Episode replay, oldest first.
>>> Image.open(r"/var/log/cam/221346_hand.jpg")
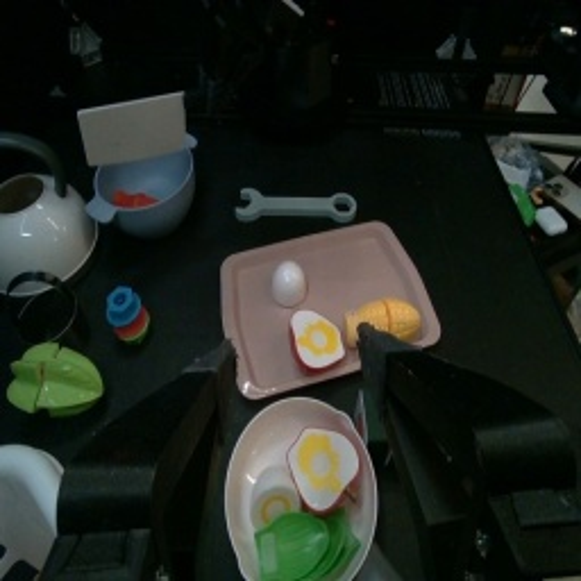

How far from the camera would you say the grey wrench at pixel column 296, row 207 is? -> ~48.8 centimeters
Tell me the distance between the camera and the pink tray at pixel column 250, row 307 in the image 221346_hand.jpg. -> ~40.8 centimeters
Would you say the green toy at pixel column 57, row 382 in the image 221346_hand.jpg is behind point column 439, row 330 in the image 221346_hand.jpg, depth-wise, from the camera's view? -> no
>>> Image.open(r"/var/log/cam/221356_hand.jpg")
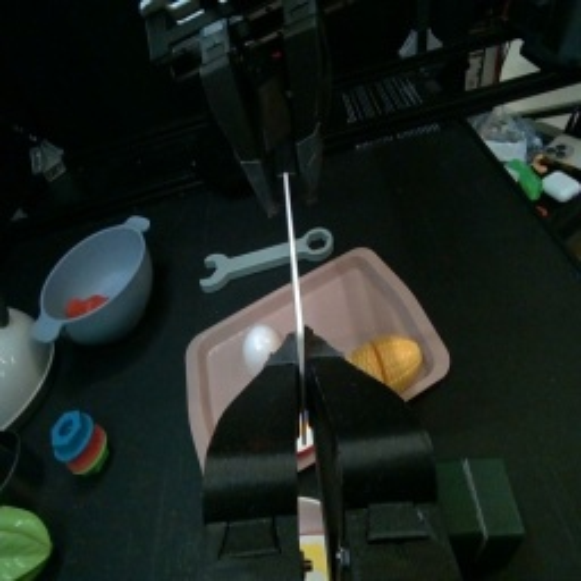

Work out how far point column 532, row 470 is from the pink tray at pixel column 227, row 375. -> ~26.4 centimeters
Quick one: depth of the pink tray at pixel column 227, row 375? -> ~35.7 centimeters
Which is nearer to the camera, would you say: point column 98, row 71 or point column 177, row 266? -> point column 177, row 266
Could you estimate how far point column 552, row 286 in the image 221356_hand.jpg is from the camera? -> ~34.9 centimeters
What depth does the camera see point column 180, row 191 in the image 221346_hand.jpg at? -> ~42.9 centimeters
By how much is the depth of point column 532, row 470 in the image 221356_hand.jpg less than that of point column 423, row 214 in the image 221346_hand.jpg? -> 23.7 centimeters
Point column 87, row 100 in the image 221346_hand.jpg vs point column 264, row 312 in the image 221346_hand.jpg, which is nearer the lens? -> point column 264, row 312 in the image 221346_hand.jpg
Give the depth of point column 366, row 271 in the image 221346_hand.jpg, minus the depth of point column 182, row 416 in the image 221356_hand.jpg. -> 9.8 centimeters
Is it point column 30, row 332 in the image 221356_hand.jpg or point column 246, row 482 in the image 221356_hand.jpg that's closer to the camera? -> point column 246, row 482 in the image 221356_hand.jpg
